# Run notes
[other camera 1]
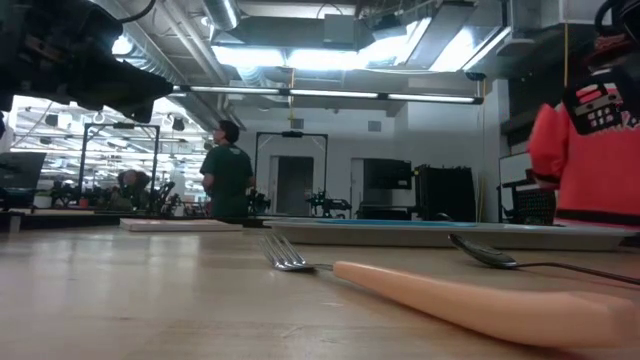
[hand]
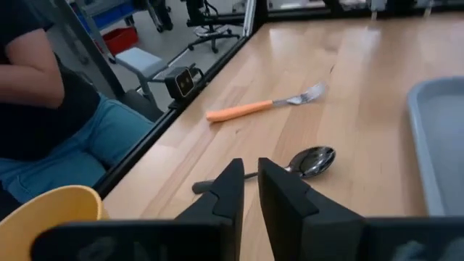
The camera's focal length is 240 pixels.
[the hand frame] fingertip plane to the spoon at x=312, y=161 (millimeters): 150
